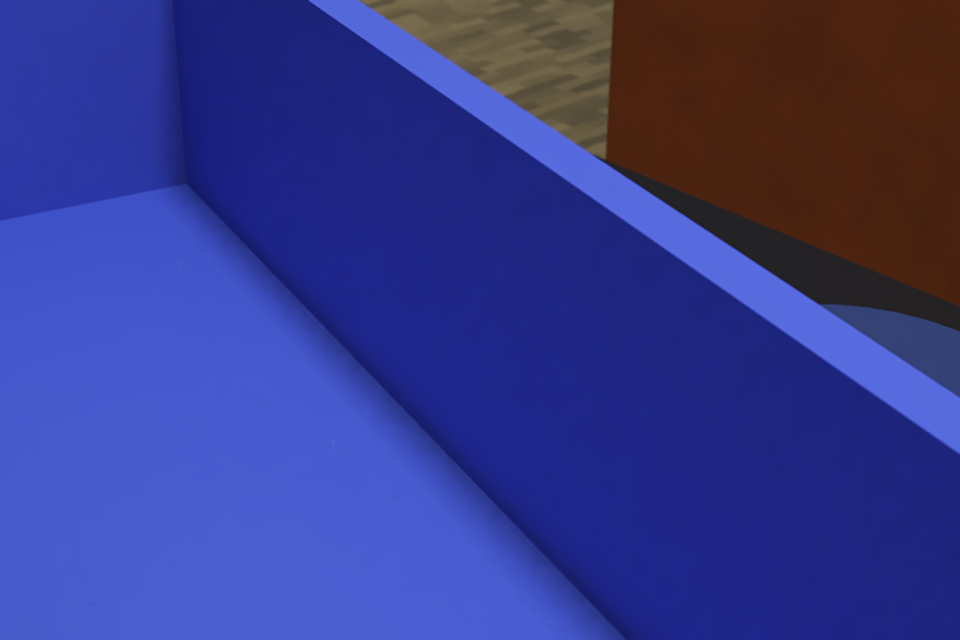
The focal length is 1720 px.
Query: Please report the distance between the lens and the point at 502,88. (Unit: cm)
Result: Approx. 222.0 centimetres
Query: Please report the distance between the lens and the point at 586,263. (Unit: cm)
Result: Approx. 26.2 centimetres
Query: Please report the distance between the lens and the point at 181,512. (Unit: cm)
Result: Approx. 30.8 centimetres
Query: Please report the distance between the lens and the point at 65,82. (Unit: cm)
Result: Approx. 40.7 centimetres
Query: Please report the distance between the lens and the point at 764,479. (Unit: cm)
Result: Approx. 23.2 centimetres
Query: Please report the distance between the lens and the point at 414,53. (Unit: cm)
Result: Approx. 31.0 centimetres
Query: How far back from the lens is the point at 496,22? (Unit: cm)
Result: Approx. 244.8 centimetres
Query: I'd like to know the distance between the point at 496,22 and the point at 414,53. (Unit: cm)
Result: Approx. 217.1 centimetres
